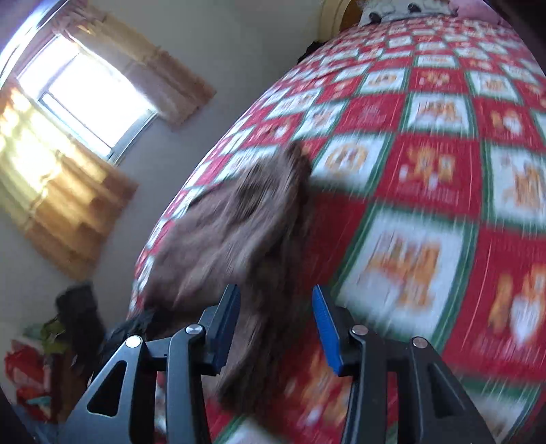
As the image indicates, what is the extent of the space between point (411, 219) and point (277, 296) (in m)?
0.113

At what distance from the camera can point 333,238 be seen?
6.53 inches

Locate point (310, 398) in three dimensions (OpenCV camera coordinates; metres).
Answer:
(0.023, 0.107, 0.106)

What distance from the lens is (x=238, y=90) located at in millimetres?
1295

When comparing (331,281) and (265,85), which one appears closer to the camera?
(331,281)

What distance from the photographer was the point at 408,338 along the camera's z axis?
9.4cm

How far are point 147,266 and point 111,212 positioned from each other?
910 mm

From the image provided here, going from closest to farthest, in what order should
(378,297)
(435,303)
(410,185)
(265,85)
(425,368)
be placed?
(425,368) < (435,303) < (378,297) < (410,185) < (265,85)

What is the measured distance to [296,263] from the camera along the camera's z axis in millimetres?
165

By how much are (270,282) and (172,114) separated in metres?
1.349

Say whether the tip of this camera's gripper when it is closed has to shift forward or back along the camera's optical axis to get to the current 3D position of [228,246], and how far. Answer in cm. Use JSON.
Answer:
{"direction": "forward", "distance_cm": 4.2}

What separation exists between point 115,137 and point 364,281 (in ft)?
5.074

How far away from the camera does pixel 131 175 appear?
1.039 metres

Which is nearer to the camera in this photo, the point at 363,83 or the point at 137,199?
the point at 363,83

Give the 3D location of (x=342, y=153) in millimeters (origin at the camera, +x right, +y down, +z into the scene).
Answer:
(76, -91, 214)

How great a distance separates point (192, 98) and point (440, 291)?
145.9 cm

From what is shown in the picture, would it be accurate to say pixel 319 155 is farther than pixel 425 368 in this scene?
Yes

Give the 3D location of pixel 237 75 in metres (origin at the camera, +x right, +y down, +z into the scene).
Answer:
(-0.287, -1.225, 1.256)

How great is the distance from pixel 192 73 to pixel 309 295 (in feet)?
5.013

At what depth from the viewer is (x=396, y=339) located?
0.099m

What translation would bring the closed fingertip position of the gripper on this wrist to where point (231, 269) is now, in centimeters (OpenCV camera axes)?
(-3.2, -1.1, 2.0)

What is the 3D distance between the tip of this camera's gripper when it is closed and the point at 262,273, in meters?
0.020

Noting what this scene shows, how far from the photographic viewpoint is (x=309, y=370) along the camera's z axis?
119 millimetres

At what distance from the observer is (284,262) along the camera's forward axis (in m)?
0.155

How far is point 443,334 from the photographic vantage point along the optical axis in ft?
0.265

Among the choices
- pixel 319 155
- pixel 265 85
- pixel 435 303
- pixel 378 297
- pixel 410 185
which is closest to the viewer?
pixel 435 303

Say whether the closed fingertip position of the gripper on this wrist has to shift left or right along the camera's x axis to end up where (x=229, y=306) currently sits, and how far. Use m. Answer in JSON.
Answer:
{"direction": "left", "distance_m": 0.023}
